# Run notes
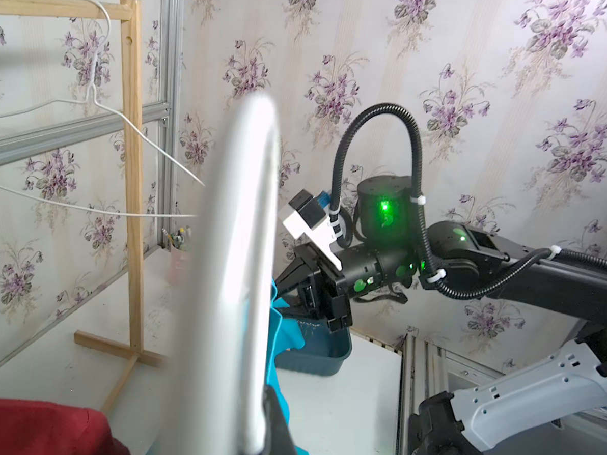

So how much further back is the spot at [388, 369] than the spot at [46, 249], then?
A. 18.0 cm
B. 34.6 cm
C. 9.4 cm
A
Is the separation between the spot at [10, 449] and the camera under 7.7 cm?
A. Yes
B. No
B
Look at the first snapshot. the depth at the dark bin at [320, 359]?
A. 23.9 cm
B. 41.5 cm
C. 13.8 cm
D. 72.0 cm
D
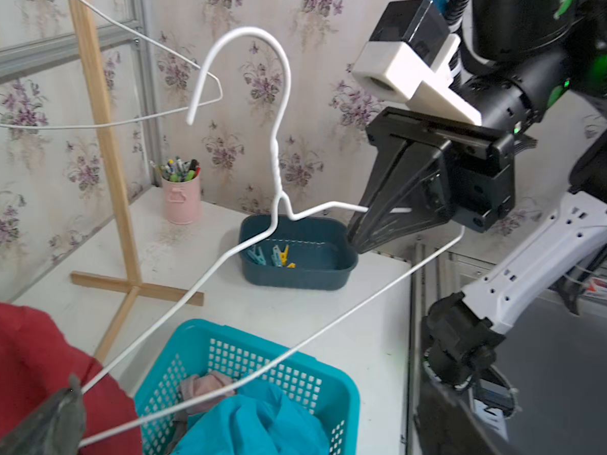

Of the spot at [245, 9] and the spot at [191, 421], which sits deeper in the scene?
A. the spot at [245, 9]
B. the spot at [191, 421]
A
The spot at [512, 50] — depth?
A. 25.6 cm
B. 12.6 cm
A
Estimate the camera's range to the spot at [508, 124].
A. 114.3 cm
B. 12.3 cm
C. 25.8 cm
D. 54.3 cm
C
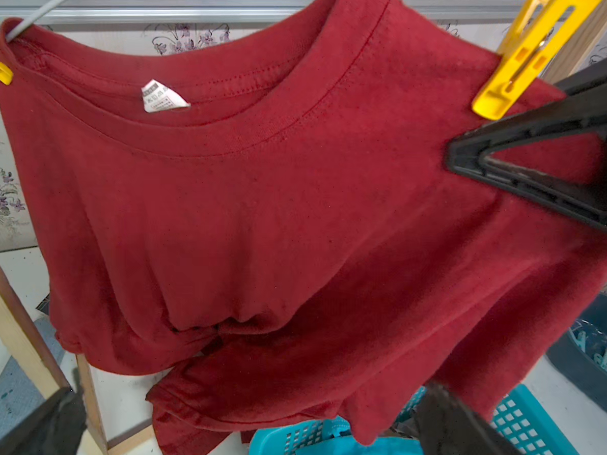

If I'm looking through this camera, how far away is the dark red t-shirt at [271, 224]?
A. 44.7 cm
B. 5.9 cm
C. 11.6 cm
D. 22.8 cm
D
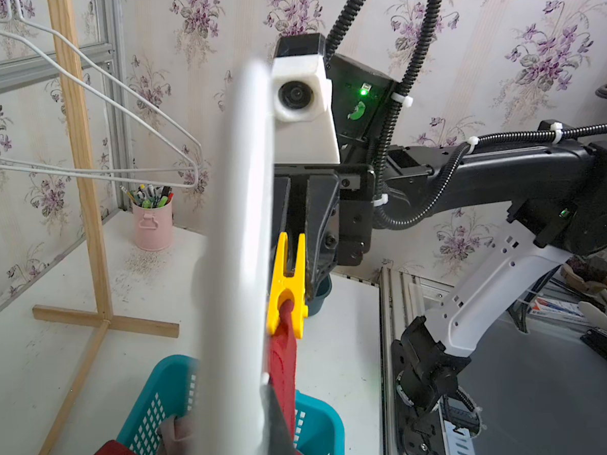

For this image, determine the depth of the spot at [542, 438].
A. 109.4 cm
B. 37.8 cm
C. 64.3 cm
C
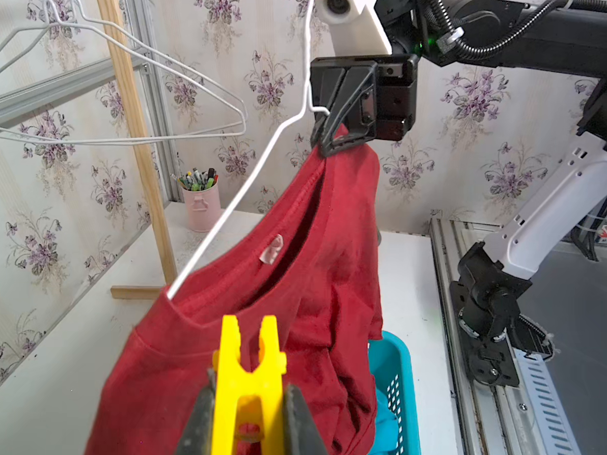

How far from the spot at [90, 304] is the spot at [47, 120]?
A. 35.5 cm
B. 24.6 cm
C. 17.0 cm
A
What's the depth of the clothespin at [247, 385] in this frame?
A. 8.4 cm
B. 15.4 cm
A
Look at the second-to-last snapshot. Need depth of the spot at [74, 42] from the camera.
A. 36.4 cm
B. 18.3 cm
A
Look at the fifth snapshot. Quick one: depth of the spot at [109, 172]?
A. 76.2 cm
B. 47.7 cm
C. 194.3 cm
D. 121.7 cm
A
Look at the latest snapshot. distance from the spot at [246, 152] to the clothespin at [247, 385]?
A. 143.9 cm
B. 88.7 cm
B
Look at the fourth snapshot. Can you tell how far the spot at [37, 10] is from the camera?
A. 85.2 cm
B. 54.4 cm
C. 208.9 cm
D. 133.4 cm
B
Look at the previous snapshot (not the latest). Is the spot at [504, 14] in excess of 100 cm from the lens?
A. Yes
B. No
B
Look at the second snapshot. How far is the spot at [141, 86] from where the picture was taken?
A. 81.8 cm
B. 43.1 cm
A
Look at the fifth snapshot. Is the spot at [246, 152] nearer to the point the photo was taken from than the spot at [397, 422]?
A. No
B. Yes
A
